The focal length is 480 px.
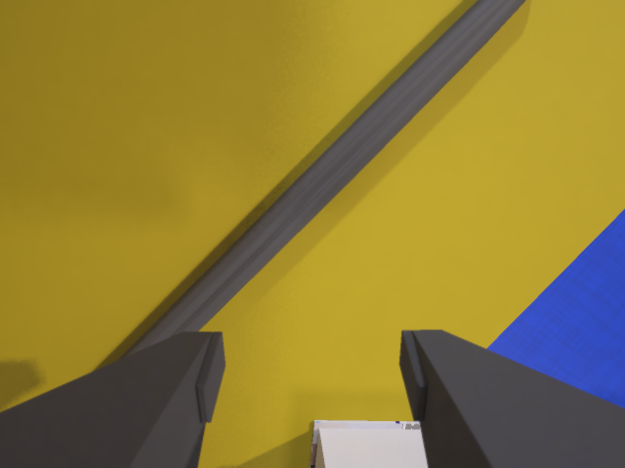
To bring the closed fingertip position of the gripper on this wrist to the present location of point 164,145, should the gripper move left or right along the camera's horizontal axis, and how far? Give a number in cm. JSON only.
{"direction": "left", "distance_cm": 3.6}

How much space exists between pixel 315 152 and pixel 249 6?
3.7cm

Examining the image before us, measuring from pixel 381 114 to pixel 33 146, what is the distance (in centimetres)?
8.2

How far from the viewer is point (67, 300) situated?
0.405 feet

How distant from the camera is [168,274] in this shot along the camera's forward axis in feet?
0.41

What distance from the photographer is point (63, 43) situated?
0.351 ft

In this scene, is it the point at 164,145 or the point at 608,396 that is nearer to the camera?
the point at 164,145

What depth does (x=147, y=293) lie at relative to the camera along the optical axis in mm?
125

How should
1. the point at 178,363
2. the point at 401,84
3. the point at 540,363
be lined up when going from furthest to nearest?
1. the point at 540,363
2. the point at 401,84
3. the point at 178,363

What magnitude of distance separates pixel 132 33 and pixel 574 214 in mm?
122

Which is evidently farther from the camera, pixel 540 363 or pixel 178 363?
pixel 540 363

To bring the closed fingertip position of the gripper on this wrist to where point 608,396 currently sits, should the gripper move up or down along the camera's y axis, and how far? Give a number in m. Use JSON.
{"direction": "down", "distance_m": 0.029}

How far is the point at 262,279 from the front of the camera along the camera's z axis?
127 millimetres

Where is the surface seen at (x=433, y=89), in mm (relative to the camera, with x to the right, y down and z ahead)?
(28, -34, 111)

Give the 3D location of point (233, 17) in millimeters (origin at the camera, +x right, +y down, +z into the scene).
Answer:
(-18, -50, 109)

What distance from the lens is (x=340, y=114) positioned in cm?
11.7

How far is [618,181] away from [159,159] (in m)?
0.12

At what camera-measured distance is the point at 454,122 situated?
0.12 m

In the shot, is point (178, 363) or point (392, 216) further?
point (392, 216)

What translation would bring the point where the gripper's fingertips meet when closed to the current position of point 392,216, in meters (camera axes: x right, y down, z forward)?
(0.021, -0.026, 0.034)

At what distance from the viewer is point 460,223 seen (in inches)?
5.03

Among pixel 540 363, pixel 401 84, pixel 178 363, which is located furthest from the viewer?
pixel 540 363

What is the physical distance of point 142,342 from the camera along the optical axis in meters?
0.12

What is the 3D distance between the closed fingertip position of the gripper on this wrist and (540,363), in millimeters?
88

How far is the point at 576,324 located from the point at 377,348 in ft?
0.20

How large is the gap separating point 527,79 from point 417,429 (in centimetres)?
10.3

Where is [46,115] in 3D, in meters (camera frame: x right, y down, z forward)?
(-0.062, -0.028, 0.111)
